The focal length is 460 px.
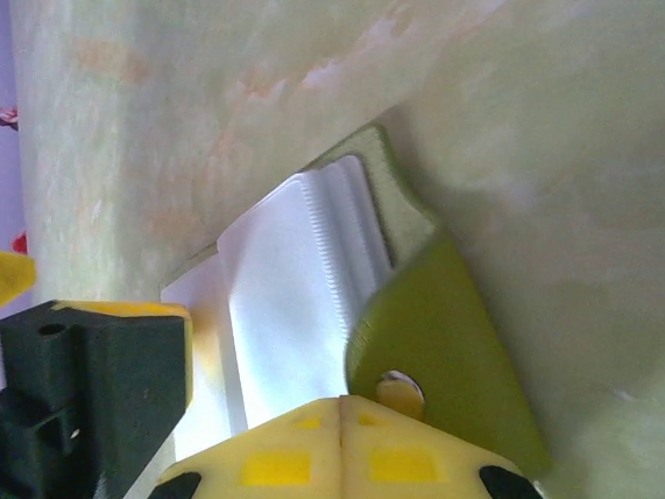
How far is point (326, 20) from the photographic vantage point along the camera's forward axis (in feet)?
0.412

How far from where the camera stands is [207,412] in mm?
169

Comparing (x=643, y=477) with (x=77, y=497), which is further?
(x=77, y=497)

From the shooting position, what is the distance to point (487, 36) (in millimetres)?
91

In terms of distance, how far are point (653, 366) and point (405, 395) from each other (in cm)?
4.3

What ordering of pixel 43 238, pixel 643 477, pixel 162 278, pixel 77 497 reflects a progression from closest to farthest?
1. pixel 643 477
2. pixel 77 497
3. pixel 162 278
4. pixel 43 238

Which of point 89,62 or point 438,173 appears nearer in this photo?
point 438,173

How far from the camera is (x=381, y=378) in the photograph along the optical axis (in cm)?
9.5

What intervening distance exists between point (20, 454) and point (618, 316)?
0.138 metres

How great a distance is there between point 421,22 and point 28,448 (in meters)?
0.139

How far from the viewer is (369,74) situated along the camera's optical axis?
115mm

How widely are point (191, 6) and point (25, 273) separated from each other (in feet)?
0.489

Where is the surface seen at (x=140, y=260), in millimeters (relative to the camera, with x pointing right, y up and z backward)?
(-104, -6, -243)

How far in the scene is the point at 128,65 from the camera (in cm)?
24.5

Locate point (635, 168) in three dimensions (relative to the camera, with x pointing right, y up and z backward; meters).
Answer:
(0.049, 0.013, -0.073)

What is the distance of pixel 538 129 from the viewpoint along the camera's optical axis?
84 mm

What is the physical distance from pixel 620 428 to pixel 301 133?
0.348 feet

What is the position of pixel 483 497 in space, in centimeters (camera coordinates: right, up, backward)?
(1.9, -3.2, -5.8)

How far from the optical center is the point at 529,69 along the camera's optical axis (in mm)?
85

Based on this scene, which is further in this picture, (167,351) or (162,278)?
(162,278)

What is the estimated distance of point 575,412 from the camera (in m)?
0.081

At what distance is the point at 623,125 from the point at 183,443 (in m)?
0.188

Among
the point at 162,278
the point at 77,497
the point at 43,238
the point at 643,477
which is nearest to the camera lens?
the point at 643,477
